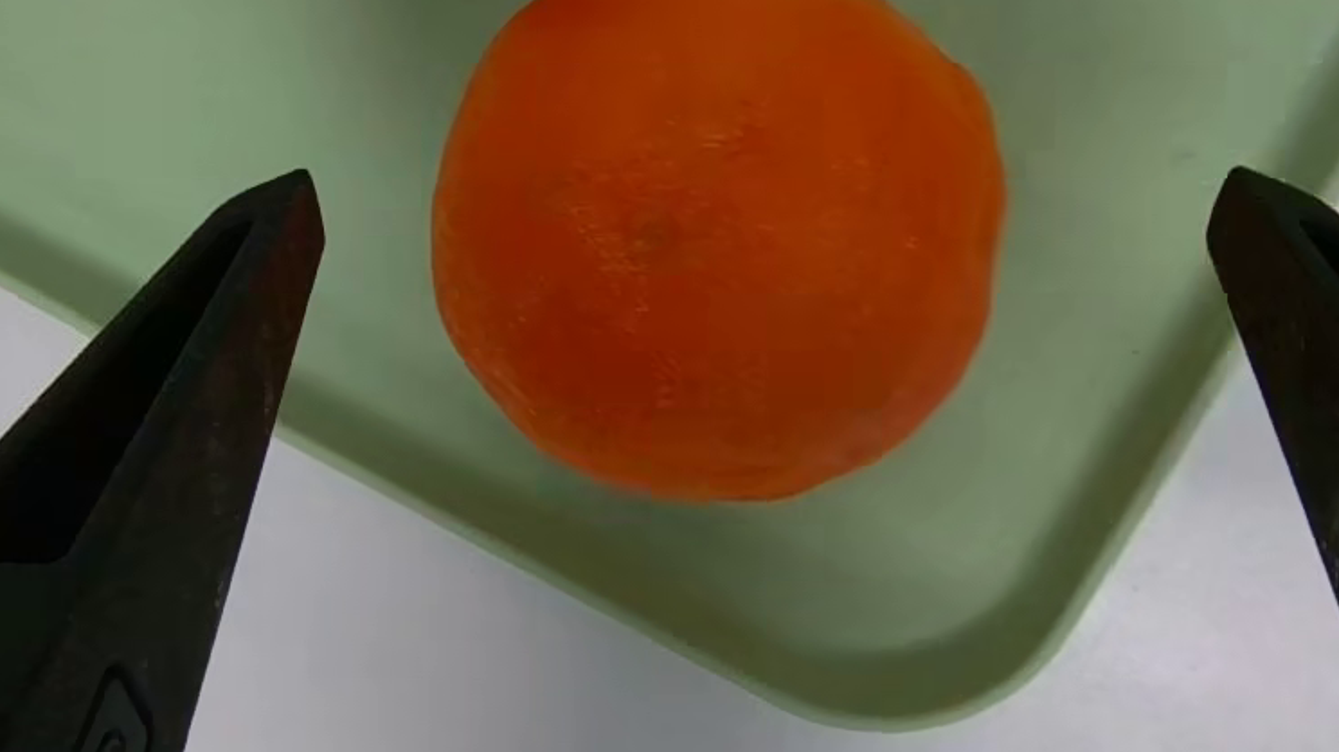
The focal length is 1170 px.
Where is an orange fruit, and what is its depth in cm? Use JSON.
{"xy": [718, 218], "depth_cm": 12.5}
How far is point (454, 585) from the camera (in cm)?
21.5
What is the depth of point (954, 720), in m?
0.20
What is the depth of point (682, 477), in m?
0.14
